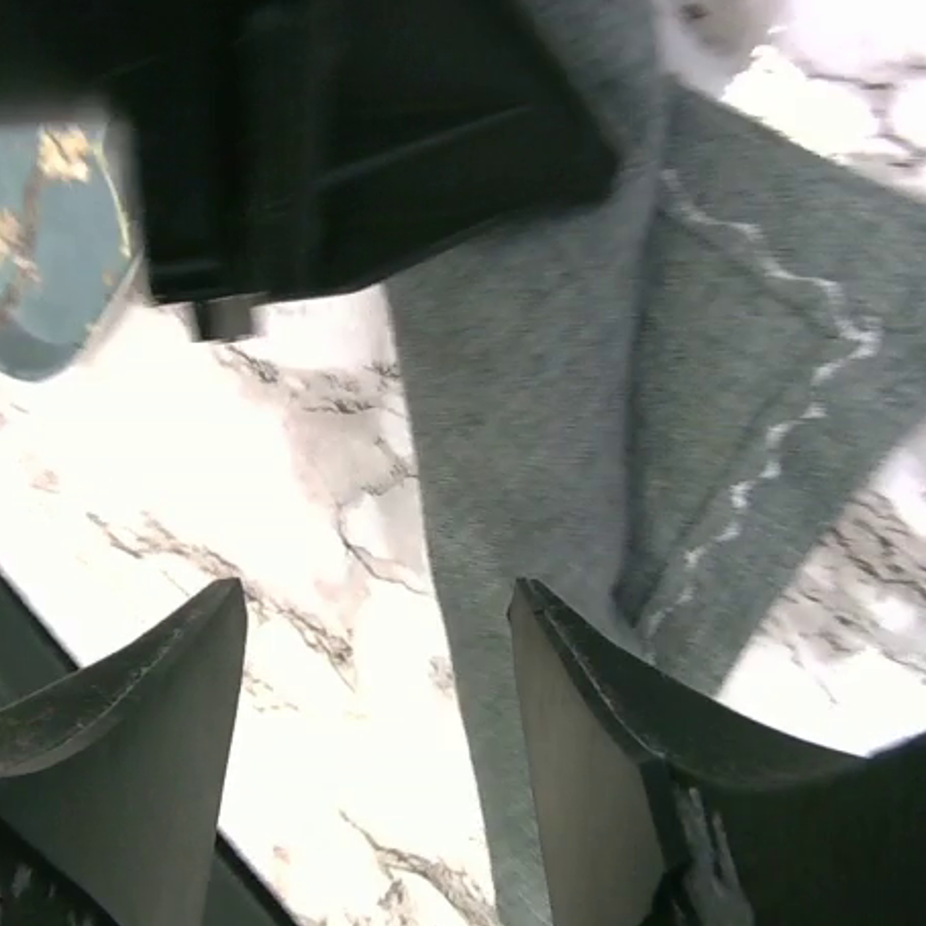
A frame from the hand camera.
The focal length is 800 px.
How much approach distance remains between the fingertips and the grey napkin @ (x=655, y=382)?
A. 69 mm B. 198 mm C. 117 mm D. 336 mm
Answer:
A. 69 mm
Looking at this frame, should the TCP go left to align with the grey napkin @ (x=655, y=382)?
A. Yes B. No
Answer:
B. No
